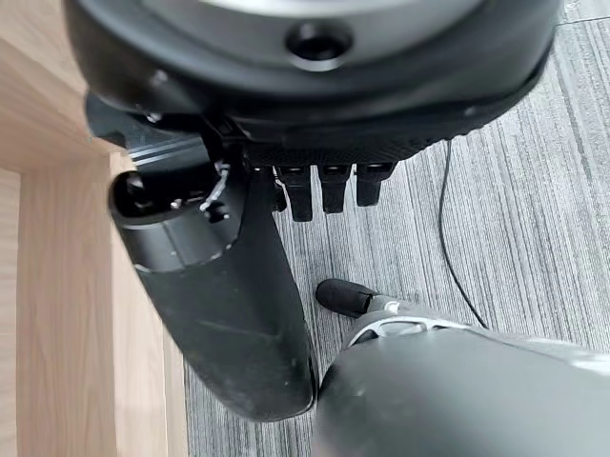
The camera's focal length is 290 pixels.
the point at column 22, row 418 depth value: 55.6 cm
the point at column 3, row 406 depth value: 51.8 cm
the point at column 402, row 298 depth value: 56.1 cm
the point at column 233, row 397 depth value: 8.4 cm
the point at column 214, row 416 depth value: 58.9 cm
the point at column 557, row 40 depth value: 56.9 cm
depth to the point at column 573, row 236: 52.4 cm
